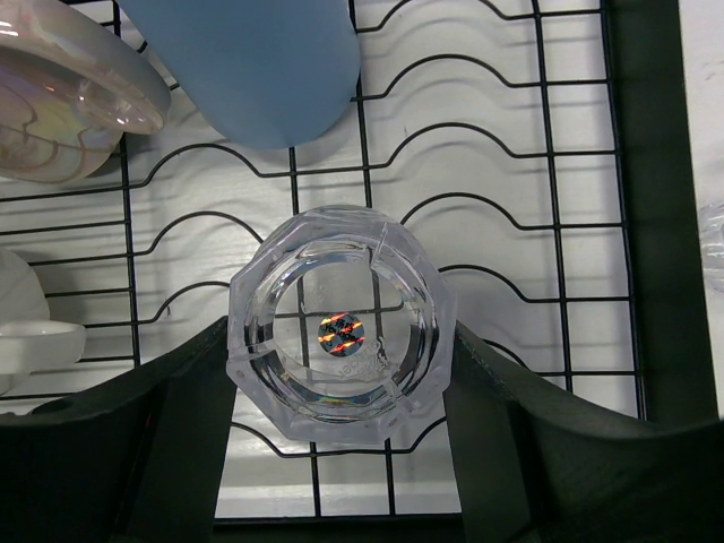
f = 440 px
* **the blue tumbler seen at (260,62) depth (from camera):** 6.1 inches
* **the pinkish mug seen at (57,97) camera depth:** 7.2 inches
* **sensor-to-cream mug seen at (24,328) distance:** 7.8 inches
